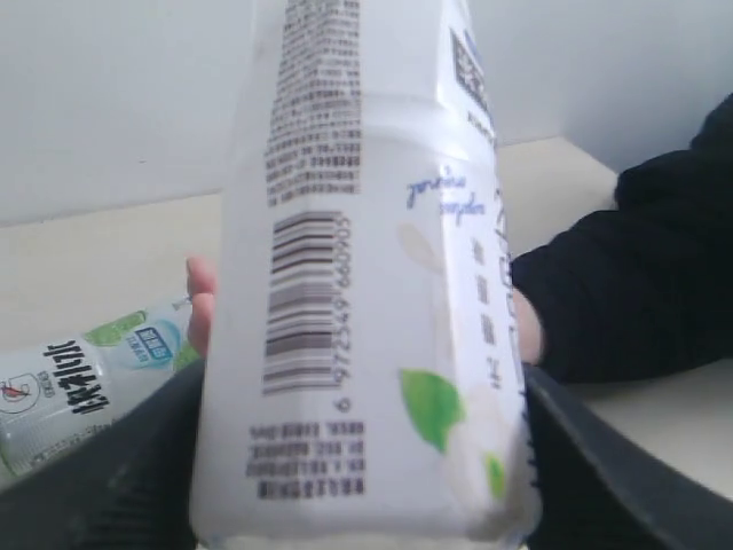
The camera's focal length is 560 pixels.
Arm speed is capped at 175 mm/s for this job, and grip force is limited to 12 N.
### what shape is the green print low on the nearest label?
Leaf-shaped

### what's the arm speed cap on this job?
The arm speed is capped at 175 mm/s.

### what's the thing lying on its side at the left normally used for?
Holding a drink

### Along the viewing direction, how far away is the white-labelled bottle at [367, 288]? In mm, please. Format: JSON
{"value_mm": 90}

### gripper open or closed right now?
Open

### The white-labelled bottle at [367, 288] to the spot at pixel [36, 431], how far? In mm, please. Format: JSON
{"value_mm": 284}

